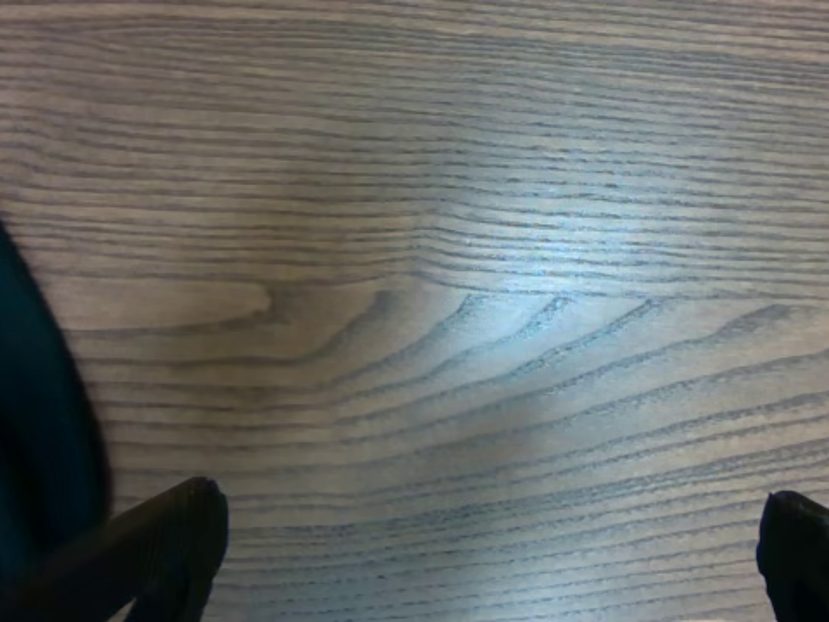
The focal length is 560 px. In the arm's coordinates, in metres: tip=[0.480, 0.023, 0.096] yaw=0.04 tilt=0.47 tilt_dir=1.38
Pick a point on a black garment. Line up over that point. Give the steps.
Black garment: at (25, 465)
Spot straight below the gripper: (461, 409)
Offset right in the image: about -0.128 m
Offset up in the image: about -0.012 m
Image right, in the arm's axes = (cos(yaw), sin(yaw)) = (cos(0.04), sin(0.04)) = (0.999, 0.040)
Image up, in the arm's axes = (-sin(yaw), cos(yaw)) = (-0.040, 0.999)
Move = offset right * image right + offset up * image up = -0.128 * (0.999, 0.040) + (-0.012) * (-0.040, 0.999) = (-0.127, -0.017) m
Target = tip + move = (0.480, 0.023) + (-0.127, -0.017) = (0.353, 0.006) m
Length of the move = sqrt((-0.127)^2 + (-0.017)^2) = 0.128 m
Already lined up (within 0.02 m)? 0.128 >= 0.02, so no
